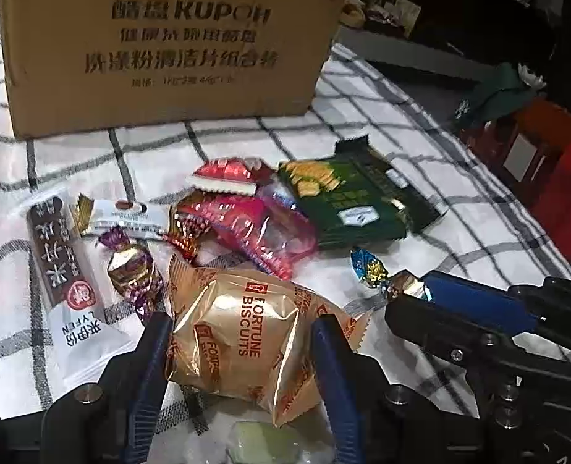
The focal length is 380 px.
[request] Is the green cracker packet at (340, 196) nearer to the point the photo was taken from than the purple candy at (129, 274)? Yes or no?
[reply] no
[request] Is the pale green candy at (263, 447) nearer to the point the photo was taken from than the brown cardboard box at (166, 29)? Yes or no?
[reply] yes
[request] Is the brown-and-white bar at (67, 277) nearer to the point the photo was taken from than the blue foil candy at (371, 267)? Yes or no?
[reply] yes
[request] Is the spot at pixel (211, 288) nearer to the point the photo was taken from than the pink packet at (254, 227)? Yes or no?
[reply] yes
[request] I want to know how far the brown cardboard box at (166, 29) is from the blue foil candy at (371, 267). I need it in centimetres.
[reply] about 18.1 centimetres
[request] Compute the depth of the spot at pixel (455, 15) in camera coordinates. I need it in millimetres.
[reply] about 2528 millimetres
